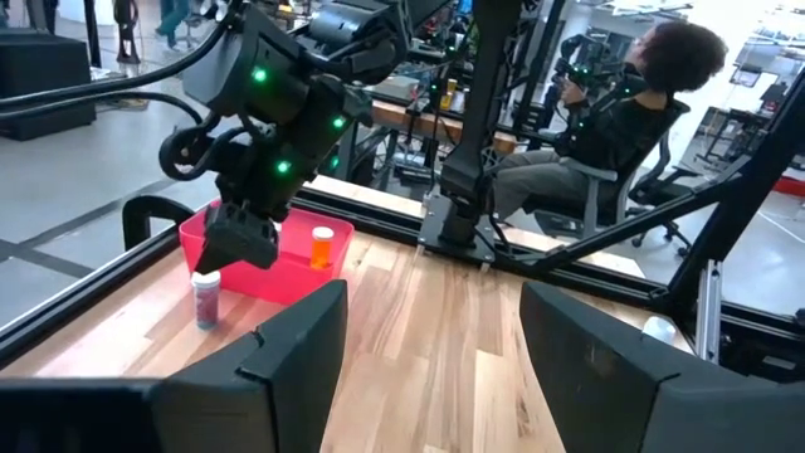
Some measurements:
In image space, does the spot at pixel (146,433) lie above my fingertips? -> No.
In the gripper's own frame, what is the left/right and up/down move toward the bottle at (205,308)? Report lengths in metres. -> It's 0.219 m left and 0.166 m down.
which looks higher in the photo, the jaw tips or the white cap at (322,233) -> The white cap at (322,233) is higher in the photo.
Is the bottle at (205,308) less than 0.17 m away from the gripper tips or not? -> No
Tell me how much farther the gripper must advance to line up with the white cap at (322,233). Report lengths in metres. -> Estimated 0.400 m.
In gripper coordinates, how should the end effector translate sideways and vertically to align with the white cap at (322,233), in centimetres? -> Shift 11.9 cm left and 13.0 cm down.
